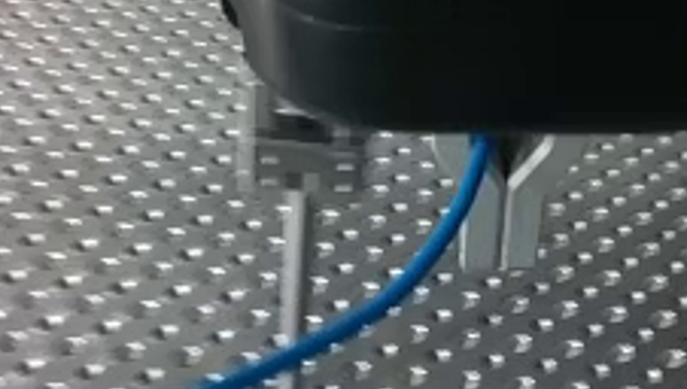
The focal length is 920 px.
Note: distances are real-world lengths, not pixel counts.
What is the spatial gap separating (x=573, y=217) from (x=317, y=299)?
0.407 ft

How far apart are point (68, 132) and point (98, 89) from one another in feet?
0.11

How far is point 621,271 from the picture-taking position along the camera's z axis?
14.83 inches

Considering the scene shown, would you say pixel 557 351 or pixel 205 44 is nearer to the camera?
pixel 557 351

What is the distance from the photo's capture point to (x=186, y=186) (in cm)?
40.2

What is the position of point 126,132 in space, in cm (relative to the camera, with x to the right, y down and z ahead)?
(-9.7, -2.8, 42.7)

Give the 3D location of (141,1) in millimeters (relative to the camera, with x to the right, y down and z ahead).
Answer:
(-109, -105, 516)

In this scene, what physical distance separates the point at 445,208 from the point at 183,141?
4.79 inches

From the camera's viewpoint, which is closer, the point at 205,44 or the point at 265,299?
the point at 265,299

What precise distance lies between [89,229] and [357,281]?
0.354 feet

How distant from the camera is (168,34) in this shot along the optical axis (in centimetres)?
49.2

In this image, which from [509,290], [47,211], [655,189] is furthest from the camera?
[655,189]

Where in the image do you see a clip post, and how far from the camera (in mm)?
(296, 205), 248 mm

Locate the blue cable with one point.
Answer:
(381, 302)

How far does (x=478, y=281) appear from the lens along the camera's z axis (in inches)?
14.49

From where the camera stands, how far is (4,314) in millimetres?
345

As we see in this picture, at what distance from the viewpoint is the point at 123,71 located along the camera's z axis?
46.5cm

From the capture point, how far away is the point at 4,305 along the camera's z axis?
346 mm

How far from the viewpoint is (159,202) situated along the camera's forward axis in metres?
0.39
